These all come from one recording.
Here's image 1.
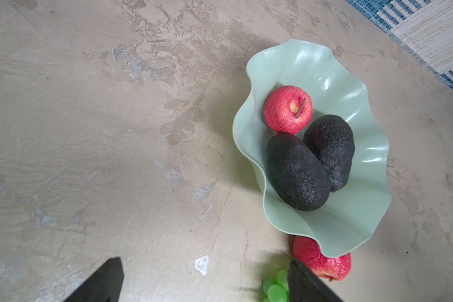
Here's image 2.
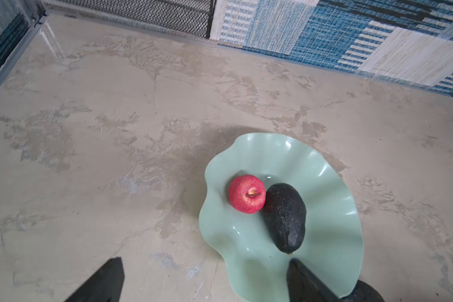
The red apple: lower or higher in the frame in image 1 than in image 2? higher
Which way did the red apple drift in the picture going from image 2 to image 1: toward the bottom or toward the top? toward the top
